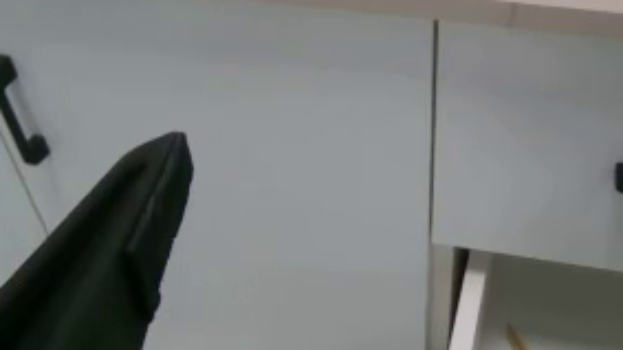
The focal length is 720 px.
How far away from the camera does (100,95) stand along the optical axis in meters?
0.60

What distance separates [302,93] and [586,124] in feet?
0.67

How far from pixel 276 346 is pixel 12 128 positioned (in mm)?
322

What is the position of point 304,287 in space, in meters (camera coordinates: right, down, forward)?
(-0.005, 0.106, 0.678)

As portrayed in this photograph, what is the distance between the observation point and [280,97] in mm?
547

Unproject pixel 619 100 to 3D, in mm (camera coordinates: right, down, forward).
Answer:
(205, -50, 458)

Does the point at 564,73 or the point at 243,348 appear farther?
the point at 243,348

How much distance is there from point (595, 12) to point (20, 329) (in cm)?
39.6

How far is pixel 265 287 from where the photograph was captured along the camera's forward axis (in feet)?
2.28

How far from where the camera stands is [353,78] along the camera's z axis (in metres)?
0.52

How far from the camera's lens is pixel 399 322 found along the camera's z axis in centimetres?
67.0

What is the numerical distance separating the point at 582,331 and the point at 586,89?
345 mm

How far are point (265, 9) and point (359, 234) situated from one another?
20.9 centimetres

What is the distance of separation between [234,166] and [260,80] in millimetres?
94

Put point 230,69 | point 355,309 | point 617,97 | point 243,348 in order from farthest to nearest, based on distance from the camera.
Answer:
point 243,348, point 355,309, point 230,69, point 617,97

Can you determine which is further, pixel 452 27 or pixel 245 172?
pixel 245 172

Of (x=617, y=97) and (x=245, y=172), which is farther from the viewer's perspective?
(x=245, y=172)

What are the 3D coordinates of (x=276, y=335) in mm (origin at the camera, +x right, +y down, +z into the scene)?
(-34, 164, 740)

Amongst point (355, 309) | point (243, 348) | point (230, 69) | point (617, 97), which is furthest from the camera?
point (243, 348)

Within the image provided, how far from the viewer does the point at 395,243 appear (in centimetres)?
60.7

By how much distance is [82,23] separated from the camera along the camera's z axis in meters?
0.56

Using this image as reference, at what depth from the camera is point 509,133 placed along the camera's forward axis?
504mm

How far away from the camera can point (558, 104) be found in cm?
47.5
